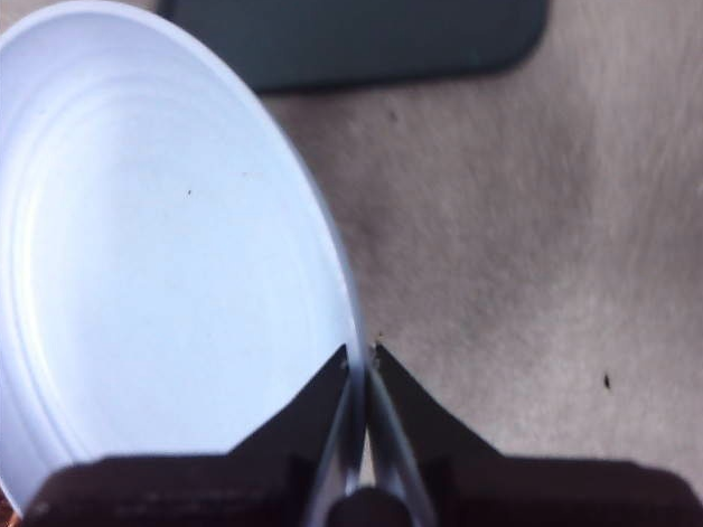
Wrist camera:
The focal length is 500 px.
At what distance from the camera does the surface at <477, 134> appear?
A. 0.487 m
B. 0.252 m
B.
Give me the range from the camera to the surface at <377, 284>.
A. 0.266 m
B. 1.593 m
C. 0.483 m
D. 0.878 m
A.
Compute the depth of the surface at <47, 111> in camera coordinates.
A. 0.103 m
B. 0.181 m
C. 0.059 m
B.
